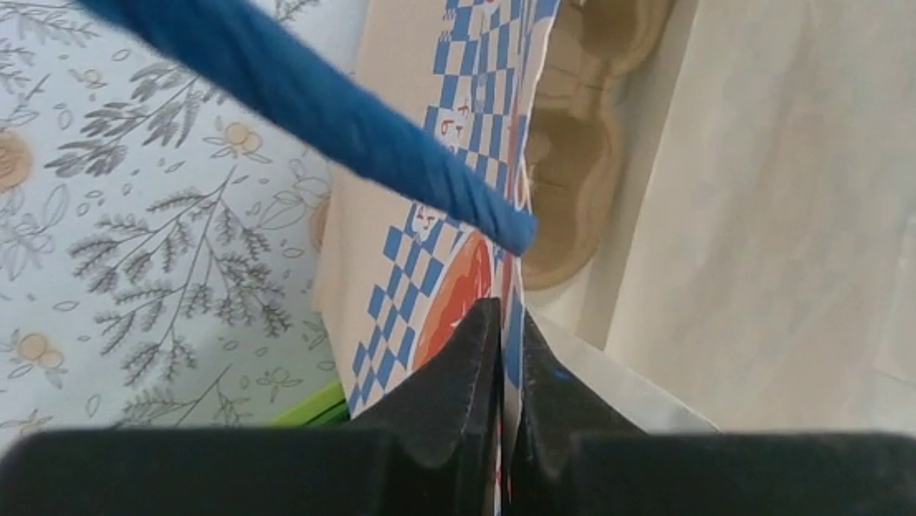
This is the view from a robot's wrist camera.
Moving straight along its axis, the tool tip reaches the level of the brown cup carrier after 8.3 in.
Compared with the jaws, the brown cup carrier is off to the right.
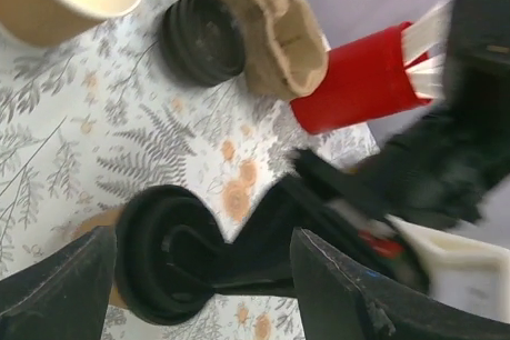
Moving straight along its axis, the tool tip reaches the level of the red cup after 13.3 in.
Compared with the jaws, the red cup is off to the right.
